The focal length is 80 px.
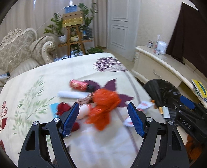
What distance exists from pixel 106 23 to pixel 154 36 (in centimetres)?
126.1

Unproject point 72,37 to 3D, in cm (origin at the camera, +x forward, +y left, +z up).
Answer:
(102.6, 47.9, 71.5)

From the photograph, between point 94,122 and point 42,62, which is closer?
point 94,122

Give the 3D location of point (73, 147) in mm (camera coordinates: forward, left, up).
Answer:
(109, 58, -122)

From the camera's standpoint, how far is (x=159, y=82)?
361mm

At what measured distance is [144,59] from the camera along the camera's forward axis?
33.01 inches

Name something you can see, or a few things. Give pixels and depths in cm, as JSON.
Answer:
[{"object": "orange plastic bag", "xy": [103, 103], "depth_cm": 14.4}, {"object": "snack wrapper", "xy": [141, 107], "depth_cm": 15.2}]

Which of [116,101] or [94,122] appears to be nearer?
[94,122]

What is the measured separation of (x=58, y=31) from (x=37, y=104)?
4.248 ft

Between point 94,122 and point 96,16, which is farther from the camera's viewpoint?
point 96,16

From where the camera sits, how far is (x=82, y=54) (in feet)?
4.171

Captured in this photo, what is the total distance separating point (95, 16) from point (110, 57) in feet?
6.093

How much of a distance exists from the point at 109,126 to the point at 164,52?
107.3 centimetres

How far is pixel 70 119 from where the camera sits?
80mm

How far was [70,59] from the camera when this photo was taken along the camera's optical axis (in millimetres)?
336

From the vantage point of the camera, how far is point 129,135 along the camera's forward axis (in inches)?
5.07

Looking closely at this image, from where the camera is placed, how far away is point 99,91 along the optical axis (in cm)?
15.6

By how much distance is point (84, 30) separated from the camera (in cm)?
102.1
